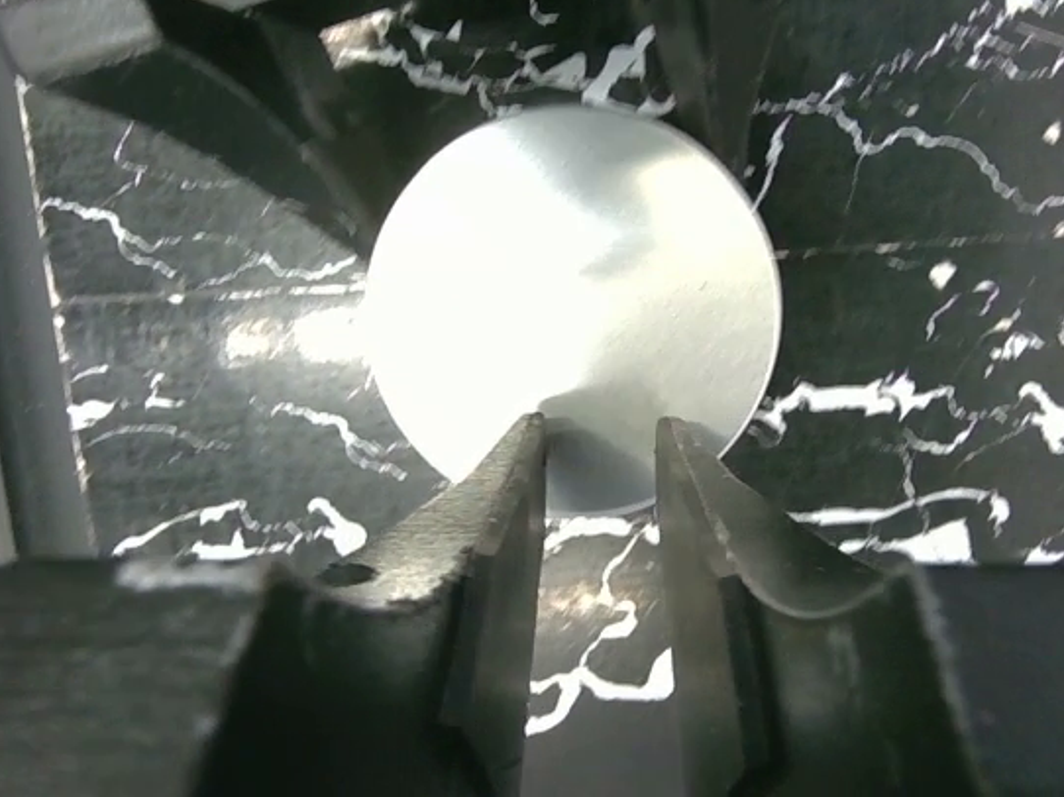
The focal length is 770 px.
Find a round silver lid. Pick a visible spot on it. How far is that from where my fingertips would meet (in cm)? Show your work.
Where the fingertips would meet: pixel (599, 434), depth ≈ 14.9 cm
Round silver lid: pixel (572, 267), depth ≈ 15.0 cm
Forward = object depth - fingertip depth = 15.0 - 14.9 = 0.1 cm
Right of the fingertips ≈ -0.5 cm
Down from the fingertips ≈ -3.2 cm
Distance = √(forward² + right² + down²) = √(0.1² + (-0.5)² + (-3.2)²) = 3.2 cm
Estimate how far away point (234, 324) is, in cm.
22.2
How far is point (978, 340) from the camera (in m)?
0.219
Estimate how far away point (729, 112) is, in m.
0.167
